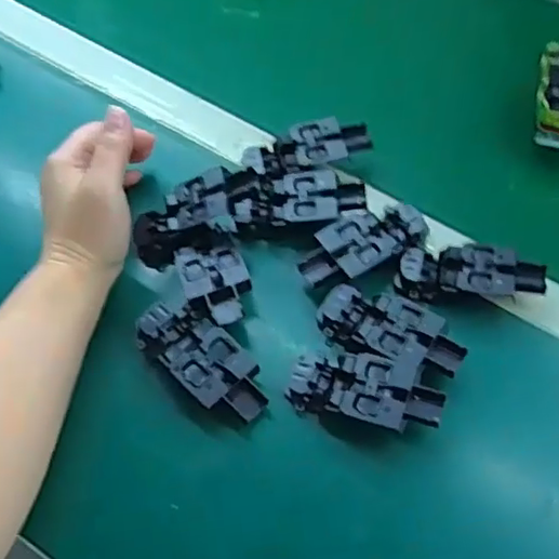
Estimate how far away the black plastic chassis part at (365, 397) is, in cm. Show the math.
Endpoints: (293, 369), (445, 403)
Actual size ≈ 9.8 cm
Apparent size = √((445 − 293)² + (403 − 369)²) = 156 px
Focal length ≈ 630 px
Depth = focal length × actual size ÷ apparent size = 630 × 9.8 ÷ 156 = 39.6 cm
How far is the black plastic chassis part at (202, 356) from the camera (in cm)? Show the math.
Endpoints: (149, 308), (260, 415)
Actual size ≈ 9.9 cm
Apparent size = √((260 − 149)² + (415 − 308)²) = 154 px
Depth = focal length × actual size ÷ apparent size = 630 × 9.9 ÷ 154 = 40.5 cm
